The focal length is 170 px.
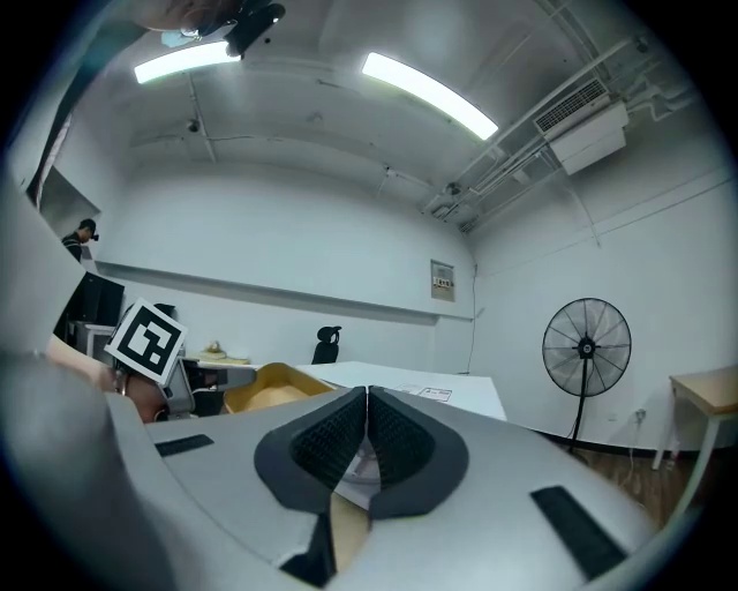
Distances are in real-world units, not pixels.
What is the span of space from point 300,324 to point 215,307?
0.940 metres

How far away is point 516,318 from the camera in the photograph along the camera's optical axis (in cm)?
185.4

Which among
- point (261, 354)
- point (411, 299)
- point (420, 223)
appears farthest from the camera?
point (420, 223)

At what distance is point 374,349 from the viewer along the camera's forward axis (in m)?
1.981

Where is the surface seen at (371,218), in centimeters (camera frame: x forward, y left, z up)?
(211.8, -3.0, 100.8)

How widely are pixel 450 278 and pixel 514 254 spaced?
99.6 centimetres

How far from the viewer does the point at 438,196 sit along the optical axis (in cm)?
207.7

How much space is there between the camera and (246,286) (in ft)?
5.213

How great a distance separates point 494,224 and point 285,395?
321.6 cm

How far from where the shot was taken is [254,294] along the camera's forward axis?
1.615 m

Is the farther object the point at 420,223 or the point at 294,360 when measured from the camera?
the point at 420,223

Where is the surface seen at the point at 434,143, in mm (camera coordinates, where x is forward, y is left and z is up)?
(1628, -786, 1866)

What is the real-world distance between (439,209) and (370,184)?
1.122 meters

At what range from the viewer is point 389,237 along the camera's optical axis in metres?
2.161

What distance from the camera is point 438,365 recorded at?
2211 mm

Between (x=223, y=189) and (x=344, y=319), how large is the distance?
214.9 cm

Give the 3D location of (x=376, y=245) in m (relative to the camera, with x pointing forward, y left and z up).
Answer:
(2.074, -0.085, 0.635)

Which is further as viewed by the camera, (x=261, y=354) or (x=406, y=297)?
(x=406, y=297)

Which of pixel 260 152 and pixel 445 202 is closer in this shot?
pixel 260 152

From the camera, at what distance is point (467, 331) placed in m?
2.432

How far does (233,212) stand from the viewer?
59.86 inches

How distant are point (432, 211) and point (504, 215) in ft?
3.691

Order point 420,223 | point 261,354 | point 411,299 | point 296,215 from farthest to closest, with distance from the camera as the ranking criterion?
point 420,223 > point 411,299 > point 296,215 > point 261,354
